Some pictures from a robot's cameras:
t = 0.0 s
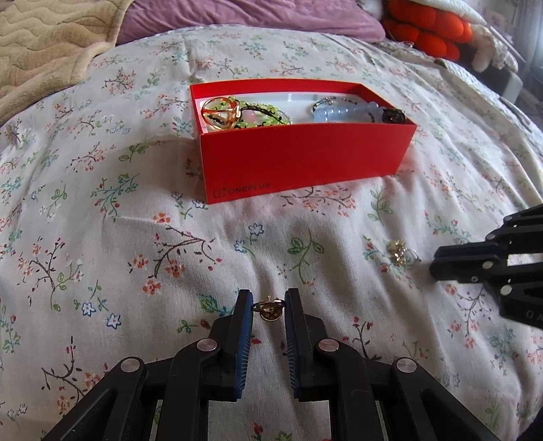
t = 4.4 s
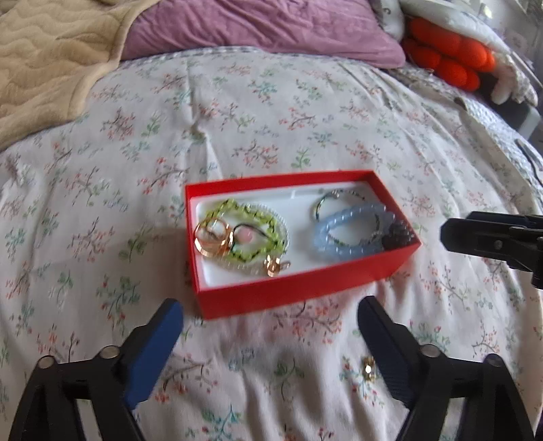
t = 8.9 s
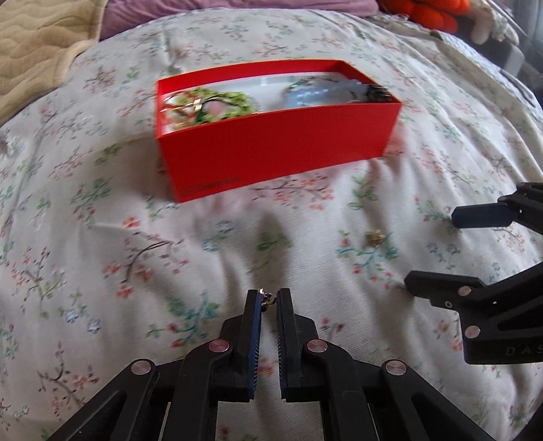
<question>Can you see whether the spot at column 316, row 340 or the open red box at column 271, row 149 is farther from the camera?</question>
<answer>The farther one is the open red box at column 271, row 149.</answer>
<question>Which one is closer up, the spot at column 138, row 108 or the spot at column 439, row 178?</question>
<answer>The spot at column 439, row 178 is nearer.</answer>
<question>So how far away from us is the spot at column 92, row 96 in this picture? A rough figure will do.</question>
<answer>Looks like 26 centimeters.</answer>
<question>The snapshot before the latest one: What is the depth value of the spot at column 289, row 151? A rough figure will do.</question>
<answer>30 centimeters from the camera.</answer>
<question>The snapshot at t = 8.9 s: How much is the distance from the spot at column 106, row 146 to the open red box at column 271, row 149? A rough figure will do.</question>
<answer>Just about 16 centimeters.</answer>
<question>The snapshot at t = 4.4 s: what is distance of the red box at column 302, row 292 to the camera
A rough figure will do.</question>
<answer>Roughly 18 centimeters.</answer>
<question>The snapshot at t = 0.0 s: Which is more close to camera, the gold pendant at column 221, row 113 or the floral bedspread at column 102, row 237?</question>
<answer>The floral bedspread is closest.</answer>
